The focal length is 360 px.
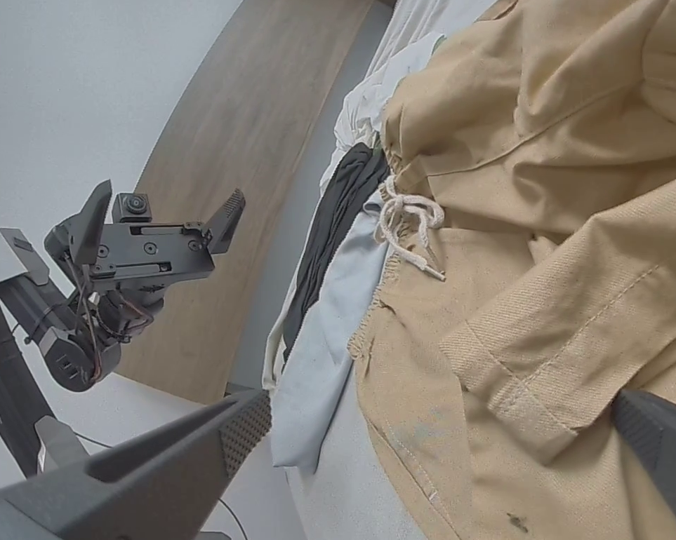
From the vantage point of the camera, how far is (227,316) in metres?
0.940

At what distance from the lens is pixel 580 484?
3.26 inches

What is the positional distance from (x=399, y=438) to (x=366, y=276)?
0.672ft

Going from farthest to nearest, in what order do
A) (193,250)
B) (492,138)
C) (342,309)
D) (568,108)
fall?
(342,309) > (193,250) > (492,138) > (568,108)

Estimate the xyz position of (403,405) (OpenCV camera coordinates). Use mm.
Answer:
(37, 85, 221)

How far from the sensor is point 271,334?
31.50 inches

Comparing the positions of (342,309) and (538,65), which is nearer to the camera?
(538,65)

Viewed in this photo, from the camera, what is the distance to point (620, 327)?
0.241 ft

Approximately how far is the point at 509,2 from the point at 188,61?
3.485 ft

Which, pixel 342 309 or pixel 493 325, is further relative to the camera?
pixel 342 309

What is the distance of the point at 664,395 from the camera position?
2.73 inches

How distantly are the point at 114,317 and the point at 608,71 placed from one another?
0.391 m

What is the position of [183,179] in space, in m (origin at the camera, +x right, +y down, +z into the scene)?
(-0.416, -0.224, 0.946)

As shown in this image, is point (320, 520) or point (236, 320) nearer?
point (320, 520)

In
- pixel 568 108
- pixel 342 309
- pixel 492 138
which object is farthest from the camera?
pixel 342 309

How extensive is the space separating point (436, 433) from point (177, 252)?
0.235 metres

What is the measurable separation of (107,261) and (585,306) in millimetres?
295

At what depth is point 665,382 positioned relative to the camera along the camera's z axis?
71 millimetres

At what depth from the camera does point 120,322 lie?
0.332m

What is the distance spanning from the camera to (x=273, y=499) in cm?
103.2

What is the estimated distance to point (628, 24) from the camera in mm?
55

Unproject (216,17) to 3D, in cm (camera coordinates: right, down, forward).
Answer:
(-43.9, -78.3, 102.2)

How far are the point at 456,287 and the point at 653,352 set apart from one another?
0.150 m
